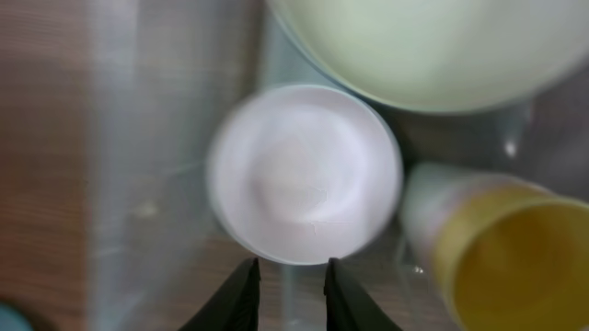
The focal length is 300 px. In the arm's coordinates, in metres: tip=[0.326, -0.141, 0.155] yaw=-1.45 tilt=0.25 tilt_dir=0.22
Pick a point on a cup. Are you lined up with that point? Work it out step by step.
Cup: at (512, 281)
Spot straight below the gripper: (297, 172)
Error right in the picture ≈ 0.111 m
Error up in the picture ≈ -0.035 m
Picture right, in the arm's axes = (cos(yaw), sin(yaw)) = (cos(-1.45), sin(-1.45)) = (0.121, -0.993)
Picture up, in the arm's axes = (-sin(yaw), cos(yaw)) = (0.993, 0.121)
Move = error right × picture right + error up × picture up = 0.111 × (0.121, -0.993) + (-0.035) × (0.993, 0.121) = (-0.021, -0.114) m
Target = tip + move = (0.326, -0.141) + (-0.021, -0.114) = (0.305, -0.255) m
Distance to move = √((-0.021)² + (-0.114)²) = 0.116 m
Lined up (within 0.02 m)? 0.116 ≥ 0.02, so no
